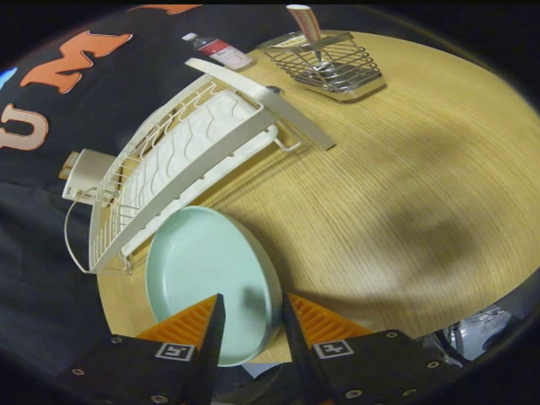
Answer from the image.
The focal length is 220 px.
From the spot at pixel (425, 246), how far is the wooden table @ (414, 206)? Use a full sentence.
The distance of the spot at pixel (425, 246) from the wooden table @ (414, 206) is about 1.3 in.
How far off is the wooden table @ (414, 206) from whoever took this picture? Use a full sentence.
From the viewpoint of this photo, the wooden table @ (414, 206) is 5.3 in away.
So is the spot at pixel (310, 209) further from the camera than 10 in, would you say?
no
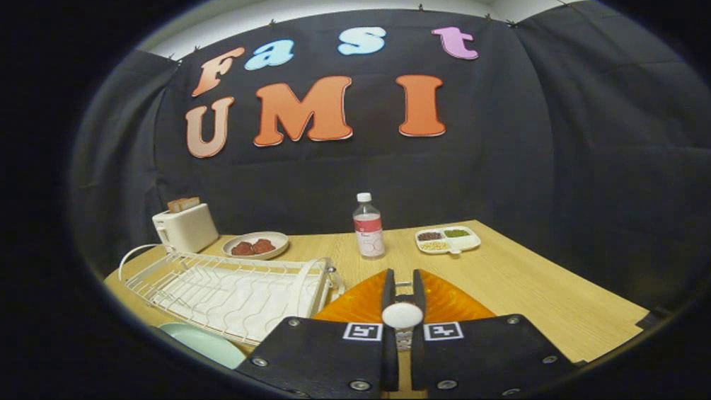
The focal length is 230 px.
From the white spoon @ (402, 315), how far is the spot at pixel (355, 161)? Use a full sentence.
The distance of the white spoon @ (402, 315) from the spot at pixel (355, 161) is about 27.3 in.
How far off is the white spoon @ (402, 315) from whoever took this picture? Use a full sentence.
From the viewpoint of this photo, the white spoon @ (402, 315) is 3.4 in away.
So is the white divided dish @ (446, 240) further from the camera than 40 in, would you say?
no
